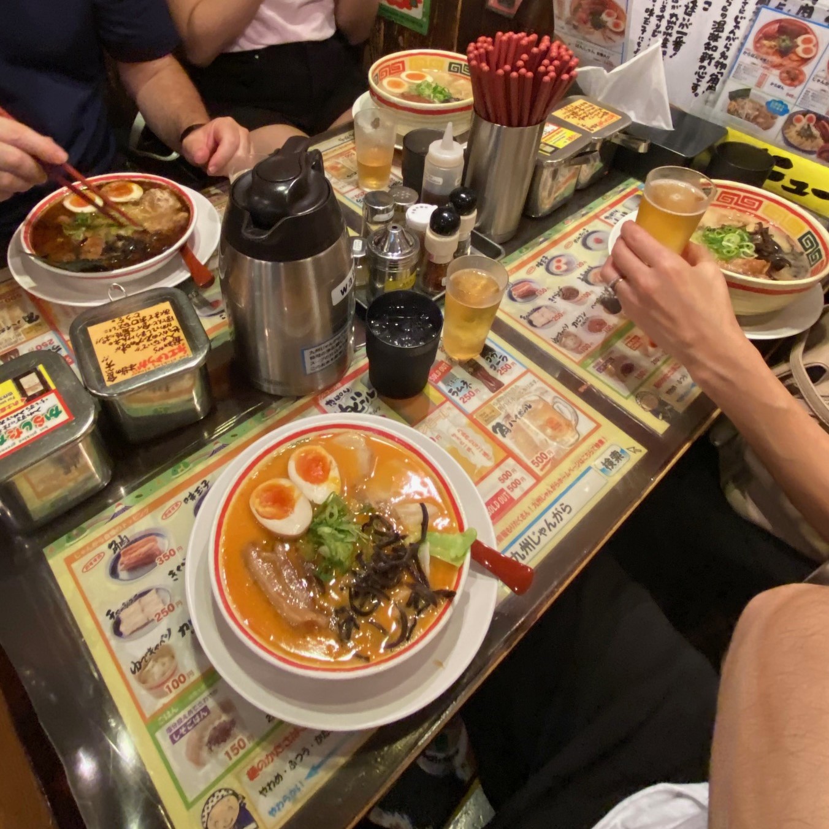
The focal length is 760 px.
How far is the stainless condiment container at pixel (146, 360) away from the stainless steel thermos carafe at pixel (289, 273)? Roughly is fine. 145 millimetres.
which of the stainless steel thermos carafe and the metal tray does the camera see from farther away The metal tray.
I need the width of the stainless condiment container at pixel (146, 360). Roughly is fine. 114 millimetres.
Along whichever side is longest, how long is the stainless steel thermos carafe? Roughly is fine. 214 millimetres.
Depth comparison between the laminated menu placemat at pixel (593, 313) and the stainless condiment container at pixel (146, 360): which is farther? The laminated menu placemat.
